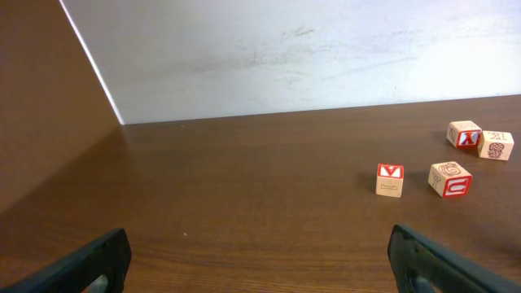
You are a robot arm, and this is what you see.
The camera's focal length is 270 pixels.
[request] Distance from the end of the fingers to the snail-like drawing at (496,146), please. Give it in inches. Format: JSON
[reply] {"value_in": 16.4}
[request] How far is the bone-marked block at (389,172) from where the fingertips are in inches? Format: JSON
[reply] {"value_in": 11.5}
